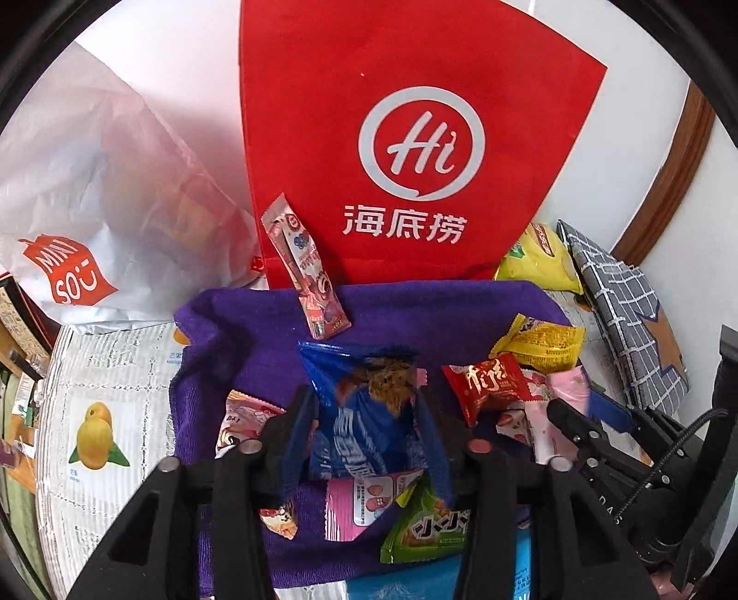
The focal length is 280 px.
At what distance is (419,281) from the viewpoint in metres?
0.242

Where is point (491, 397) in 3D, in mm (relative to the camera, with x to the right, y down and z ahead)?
(96, 58, 195)

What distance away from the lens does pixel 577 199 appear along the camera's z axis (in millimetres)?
333

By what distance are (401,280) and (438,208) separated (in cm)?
7.7

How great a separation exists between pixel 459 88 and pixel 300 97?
0.296 ft

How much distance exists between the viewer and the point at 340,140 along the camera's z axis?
0.144 meters

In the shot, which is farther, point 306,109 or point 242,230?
point 242,230

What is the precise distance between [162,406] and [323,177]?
21.4cm

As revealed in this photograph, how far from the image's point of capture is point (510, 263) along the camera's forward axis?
0.275 m

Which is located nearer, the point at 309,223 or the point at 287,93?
the point at 287,93

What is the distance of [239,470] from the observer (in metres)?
0.064

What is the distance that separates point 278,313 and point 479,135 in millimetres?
198

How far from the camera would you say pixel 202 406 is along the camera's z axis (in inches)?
6.32

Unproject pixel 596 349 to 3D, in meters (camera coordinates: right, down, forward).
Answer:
(0.300, 0.037, 0.275)

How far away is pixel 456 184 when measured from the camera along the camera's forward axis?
17.4cm

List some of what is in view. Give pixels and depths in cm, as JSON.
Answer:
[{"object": "purple towel", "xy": [415, 314], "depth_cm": 25.6}, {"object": "long pink stick pack", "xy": [305, 273], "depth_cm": 18.0}, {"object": "blue snack bag", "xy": [365, 416], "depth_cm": 10.7}]

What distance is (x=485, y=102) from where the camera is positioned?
4.78 inches

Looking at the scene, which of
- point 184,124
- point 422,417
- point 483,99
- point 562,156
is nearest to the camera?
point 422,417
